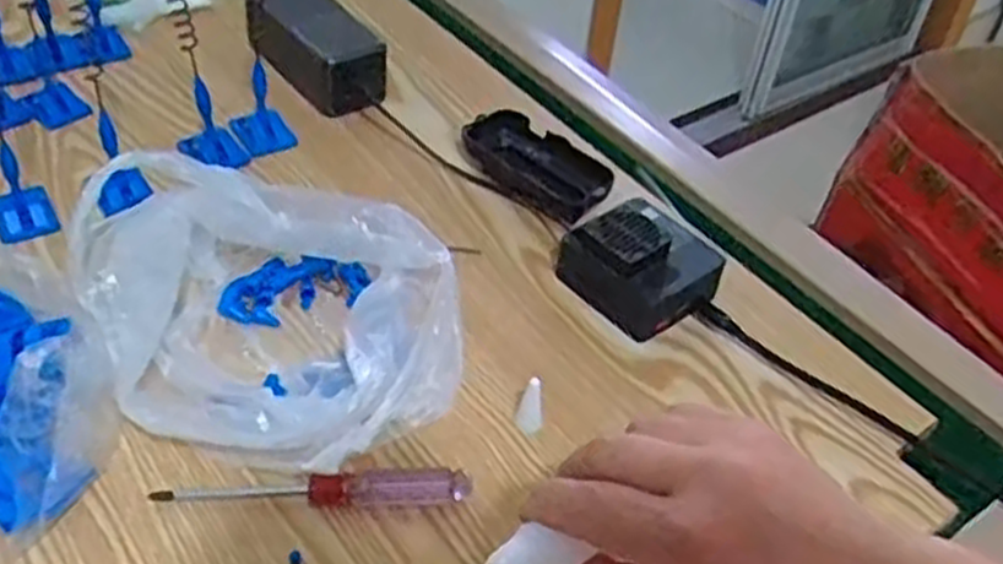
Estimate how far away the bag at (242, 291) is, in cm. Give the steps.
Opposite edges: (74, 294), (458, 294)
True size across the line of sight: about 20.7 cm
Size in pixels = 458 - 74 = 384 px
Focal length: about 970 px
Depth = focal length * true size / size in pixels = 970 * 20.7 / 384 = 52.3 cm
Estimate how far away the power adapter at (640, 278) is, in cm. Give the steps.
Opposite edges: (576, 225), (689, 314)
True size across the line of sight: about 8.7 cm
Size in pixels = sqrt((689 - 576)^2 + (314 - 225)^2) = 144 px
Depth = focal length * true size / size in pixels = 970 * 8.7 / 144 = 58.6 cm
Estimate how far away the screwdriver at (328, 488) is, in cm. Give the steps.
Opposite edges: (146, 496), (472, 484)
True size across the line of sight: about 15.7 cm
Size in pixels = sqrt((472 - 146)^2 + (496 - 484)^2) = 326 px
Depth = focal length * true size / size in pixels = 970 * 15.7 / 326 = 46.7 cm
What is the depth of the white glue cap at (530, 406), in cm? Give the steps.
Opposite edges: (529, 379), (532, 434)
True size across the line of sight: about 2.9 cm
Size in pixels = sqrt((532 - 529)^2 + (434 - 379)^2) = 55 px
Depth = focal length * true size / size in pixels = 970 * 2.9 / 55 = 51.1 cm
